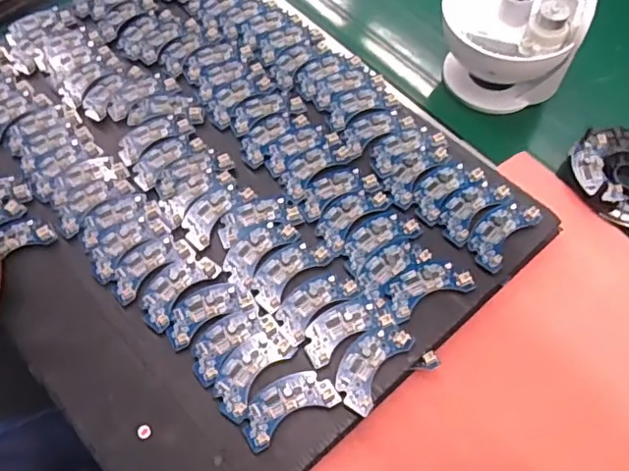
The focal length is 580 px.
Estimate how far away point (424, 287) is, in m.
0.410
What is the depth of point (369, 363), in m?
0.387
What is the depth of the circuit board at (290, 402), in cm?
38.1
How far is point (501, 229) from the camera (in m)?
0.429
